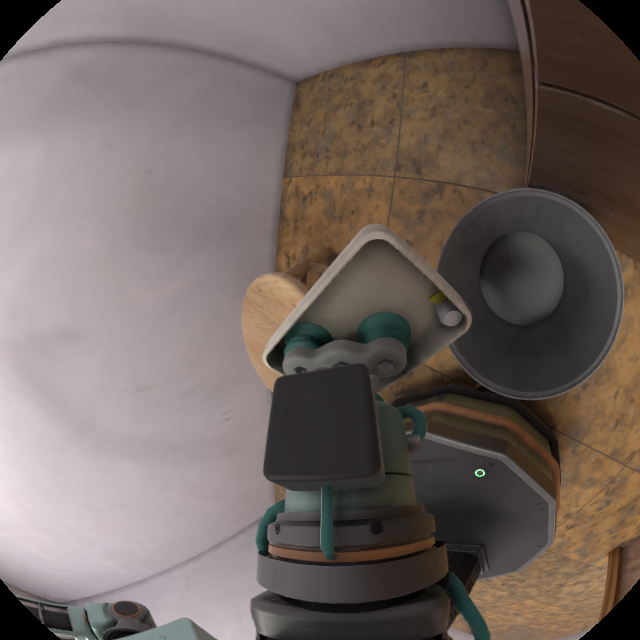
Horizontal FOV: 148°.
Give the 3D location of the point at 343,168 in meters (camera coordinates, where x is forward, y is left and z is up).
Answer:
(0.606, -0.066, 0.426)

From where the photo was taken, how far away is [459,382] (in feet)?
1.733

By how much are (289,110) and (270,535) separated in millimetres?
1017

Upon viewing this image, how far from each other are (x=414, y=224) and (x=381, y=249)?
1.593ft

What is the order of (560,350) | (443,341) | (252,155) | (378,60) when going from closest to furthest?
(443,341) → (560,350) → (378,60) → (252,155)

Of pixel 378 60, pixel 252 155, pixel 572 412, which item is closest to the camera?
pixel 572 412

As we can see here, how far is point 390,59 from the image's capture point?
1.267ft

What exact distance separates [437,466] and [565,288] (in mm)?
408

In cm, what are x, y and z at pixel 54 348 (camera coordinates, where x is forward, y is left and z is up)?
(39.7, 73.3, -7.9)

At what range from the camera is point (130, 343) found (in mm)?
592

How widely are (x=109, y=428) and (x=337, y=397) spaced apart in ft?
3.164

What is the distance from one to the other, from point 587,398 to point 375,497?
62.4cm

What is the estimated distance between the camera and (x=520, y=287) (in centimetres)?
38.5

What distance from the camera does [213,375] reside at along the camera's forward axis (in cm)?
87.5

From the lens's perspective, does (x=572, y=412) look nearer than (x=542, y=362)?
No

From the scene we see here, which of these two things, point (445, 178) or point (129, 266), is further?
point (129, 266)

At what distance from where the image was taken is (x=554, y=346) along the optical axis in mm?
258

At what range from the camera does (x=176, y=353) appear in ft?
2.387

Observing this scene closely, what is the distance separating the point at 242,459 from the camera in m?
1.188

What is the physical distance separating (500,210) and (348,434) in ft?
1.074

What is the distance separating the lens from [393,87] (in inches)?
16.64

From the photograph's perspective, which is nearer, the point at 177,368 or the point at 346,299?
the point at 346,299

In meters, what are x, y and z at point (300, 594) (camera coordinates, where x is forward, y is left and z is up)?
(0.036, 0.005, -0.072)
